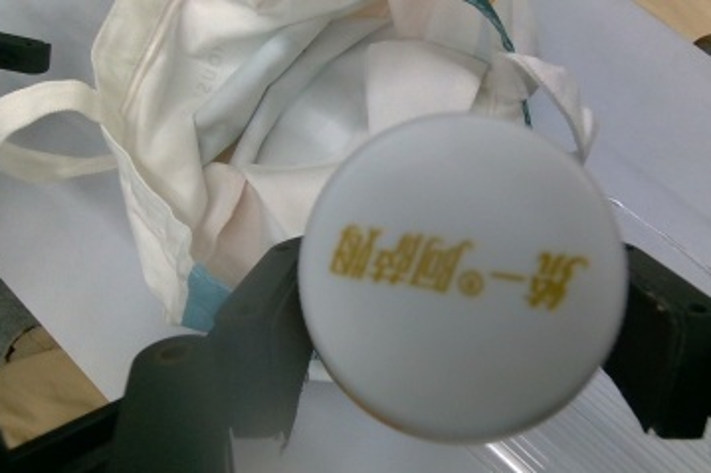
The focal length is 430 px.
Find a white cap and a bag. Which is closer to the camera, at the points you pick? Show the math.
White cap: pixel (464, 256), depth ≈ 7.1 cm
Bag: pixel (248, 88), depth ≈ 29.2 cm
Comparison: 7.1 < 29.2
Closer: white cap
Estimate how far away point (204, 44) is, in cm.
31.3
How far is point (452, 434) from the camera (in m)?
0.07
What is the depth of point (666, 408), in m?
0.07
